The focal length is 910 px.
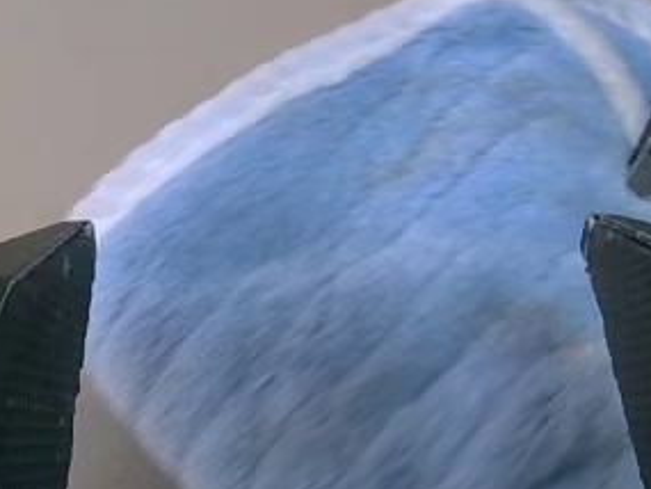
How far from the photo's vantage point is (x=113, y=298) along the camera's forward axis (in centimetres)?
14.2

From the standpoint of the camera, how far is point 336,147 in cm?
16.4

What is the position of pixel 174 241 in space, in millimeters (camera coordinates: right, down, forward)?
(-25, -1, 148)

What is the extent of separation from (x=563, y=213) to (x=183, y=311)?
73mm

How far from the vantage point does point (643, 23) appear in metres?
0.20

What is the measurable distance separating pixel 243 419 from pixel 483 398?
3.7cm

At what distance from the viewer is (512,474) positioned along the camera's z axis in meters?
0.14

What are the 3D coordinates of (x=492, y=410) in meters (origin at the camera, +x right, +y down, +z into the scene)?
(0.025, 0.025, 0.142)

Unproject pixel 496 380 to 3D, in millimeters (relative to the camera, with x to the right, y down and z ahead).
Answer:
(26, 21, 145)

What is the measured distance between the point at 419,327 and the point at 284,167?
0.04 meters

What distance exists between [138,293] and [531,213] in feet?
0.24

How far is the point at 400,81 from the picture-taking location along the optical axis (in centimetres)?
17.4

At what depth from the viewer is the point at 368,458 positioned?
136 mm

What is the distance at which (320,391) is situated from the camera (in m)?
0.14

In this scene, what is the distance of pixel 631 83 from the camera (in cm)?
18.6

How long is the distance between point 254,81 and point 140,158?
2.6cm

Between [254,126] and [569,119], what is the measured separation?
0.214 ft

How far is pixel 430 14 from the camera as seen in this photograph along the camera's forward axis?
181mm
